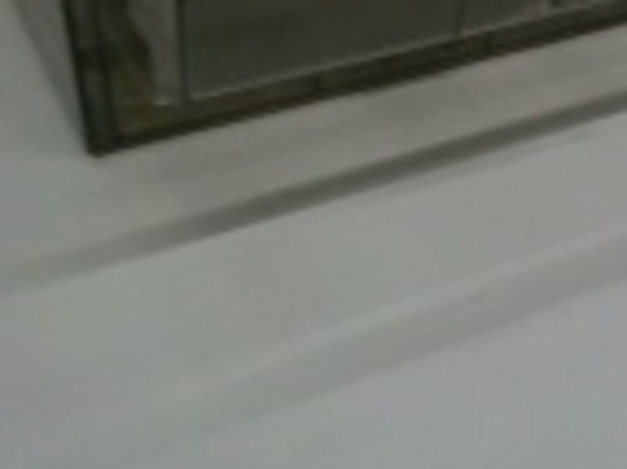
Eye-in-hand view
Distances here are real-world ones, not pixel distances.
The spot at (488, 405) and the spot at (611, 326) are 46 mm apart.
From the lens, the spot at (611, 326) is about 261 mm away.
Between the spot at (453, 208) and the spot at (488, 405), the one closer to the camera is the spot at (488, 405).
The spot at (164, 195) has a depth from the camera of 300 mm.
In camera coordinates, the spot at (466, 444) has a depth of 232 mm.
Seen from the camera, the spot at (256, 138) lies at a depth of 324 mm.
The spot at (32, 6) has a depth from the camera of 340 mm.
